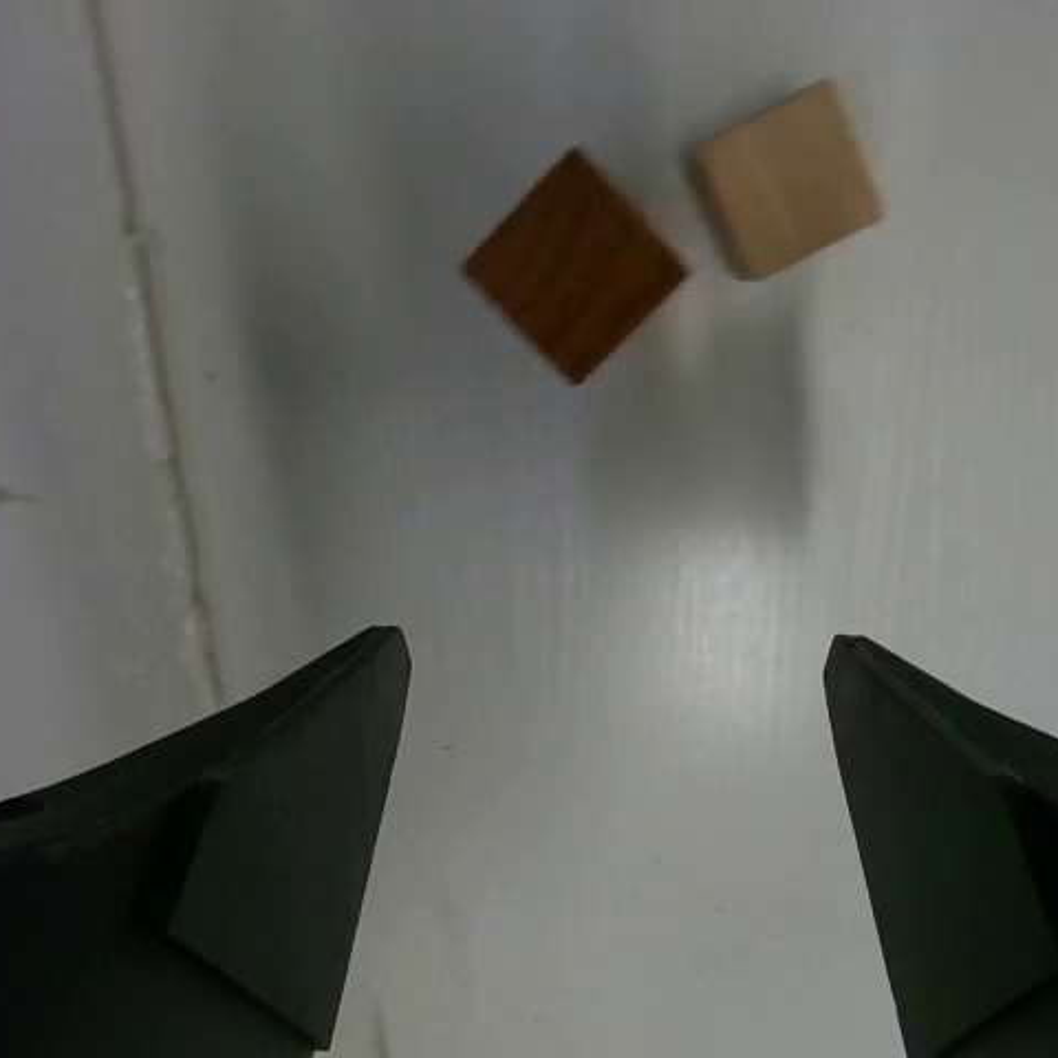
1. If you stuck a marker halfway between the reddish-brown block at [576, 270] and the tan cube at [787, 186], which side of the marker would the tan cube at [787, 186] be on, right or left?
right
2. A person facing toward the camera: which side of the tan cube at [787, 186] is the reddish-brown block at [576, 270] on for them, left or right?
right
